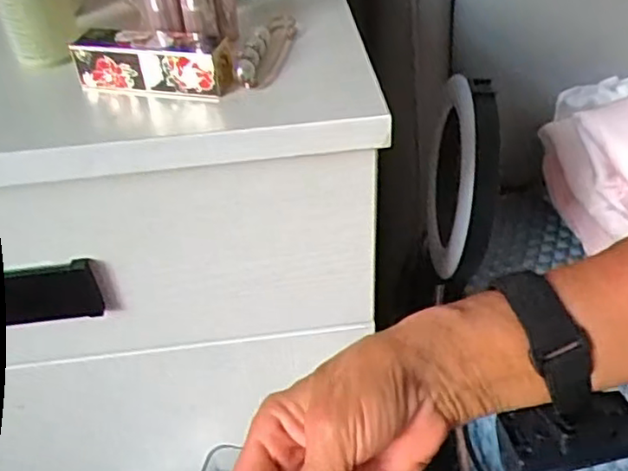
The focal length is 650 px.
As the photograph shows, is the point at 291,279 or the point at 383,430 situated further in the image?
the point at 291,279

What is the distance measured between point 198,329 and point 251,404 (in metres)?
0.081

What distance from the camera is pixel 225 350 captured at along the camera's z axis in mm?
408

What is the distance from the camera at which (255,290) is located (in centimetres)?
38.0

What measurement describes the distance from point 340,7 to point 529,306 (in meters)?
0.205

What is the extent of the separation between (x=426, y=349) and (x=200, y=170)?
0.444 ft

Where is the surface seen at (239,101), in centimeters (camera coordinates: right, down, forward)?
(-3.6, -6.5, 31.8)

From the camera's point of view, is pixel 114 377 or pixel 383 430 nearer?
pixel 383 430

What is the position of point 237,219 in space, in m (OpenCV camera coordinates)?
(-0.040, -0.008, 0.343)

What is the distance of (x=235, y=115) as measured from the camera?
0.316 m

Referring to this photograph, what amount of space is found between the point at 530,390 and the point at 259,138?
0.174m

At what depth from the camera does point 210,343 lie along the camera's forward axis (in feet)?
1.323

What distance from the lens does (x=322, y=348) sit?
41.7 centimetres

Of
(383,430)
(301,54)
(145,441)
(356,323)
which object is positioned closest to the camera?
(383,430)

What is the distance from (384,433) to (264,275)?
12.4cm

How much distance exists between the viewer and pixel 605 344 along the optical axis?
30.6cm

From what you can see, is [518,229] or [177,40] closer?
[177,40]

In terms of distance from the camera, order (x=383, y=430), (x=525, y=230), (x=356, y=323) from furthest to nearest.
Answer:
(x=525, y=230)
(x=356, y=323)
(x=383, y=430)

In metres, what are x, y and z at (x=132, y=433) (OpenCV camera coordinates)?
(-0.127, 0.138, 0.457)

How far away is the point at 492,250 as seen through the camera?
68.7 cm

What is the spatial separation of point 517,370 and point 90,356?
24.8 centimetres

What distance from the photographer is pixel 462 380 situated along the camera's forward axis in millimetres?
307

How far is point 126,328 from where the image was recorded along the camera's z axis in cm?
38.4
